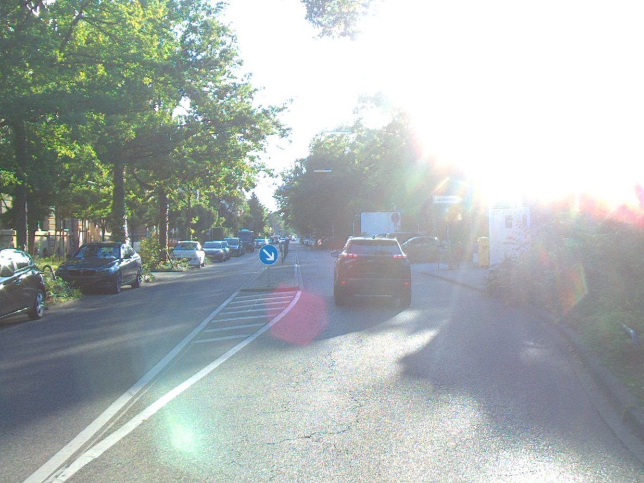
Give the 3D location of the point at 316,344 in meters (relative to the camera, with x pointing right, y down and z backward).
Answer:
(-0.08, 1.45, -11.45)

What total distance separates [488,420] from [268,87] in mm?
37416

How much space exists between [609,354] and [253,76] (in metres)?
33.5

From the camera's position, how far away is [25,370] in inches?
381

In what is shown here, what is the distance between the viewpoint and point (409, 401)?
7.40 meters

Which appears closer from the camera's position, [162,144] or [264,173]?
[162,144]

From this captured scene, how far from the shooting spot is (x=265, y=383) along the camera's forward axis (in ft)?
27.2

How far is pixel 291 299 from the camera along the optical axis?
1931 centimetres

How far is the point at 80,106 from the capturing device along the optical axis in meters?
18.3

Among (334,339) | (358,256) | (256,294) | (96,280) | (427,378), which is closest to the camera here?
(427,378)

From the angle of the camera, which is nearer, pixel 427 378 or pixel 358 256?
pixel 427 378

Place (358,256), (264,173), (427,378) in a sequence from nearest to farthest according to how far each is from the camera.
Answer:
(427,378)
(358,256)
(264,173)

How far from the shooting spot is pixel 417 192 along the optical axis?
47723 mm

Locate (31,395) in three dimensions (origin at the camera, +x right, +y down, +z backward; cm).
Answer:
(-290, 146, -795)

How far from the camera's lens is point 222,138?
37.3 m

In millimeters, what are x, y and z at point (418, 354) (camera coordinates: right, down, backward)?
(1301, 1449, -10385)

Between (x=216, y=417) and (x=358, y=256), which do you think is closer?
(x=216, y=417)

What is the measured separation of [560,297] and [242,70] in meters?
28.4

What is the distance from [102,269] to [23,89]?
7.37 meters

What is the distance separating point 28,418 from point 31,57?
37.9 ft

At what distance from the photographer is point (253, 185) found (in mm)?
38721

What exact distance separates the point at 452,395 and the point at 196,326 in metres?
6.93

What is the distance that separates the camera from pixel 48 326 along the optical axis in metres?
14.8
